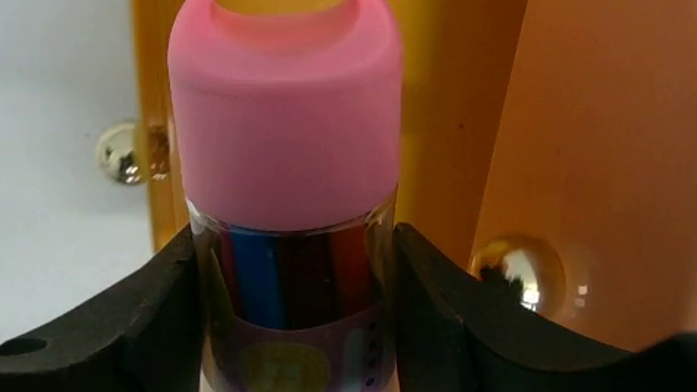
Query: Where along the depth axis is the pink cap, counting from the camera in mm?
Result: Around 101 mm.
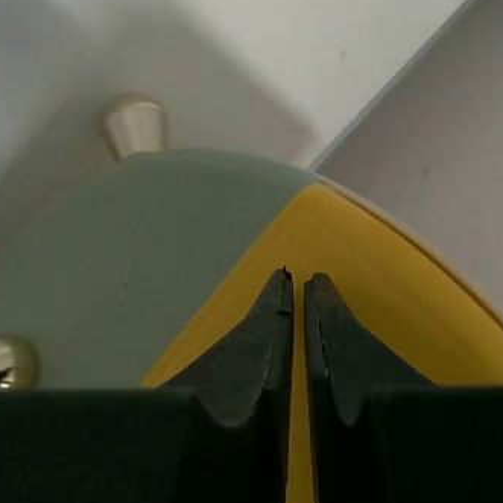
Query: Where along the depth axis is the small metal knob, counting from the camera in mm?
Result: Around 181 mm.
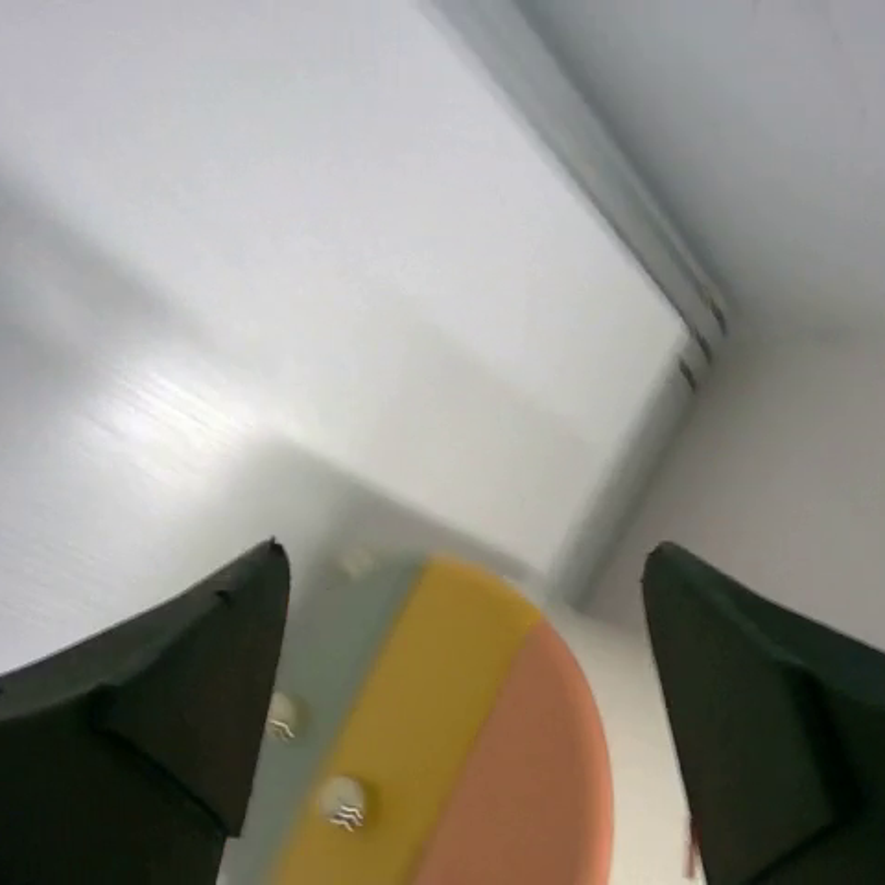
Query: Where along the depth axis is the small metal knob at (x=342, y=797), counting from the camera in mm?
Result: Around 312 mm.
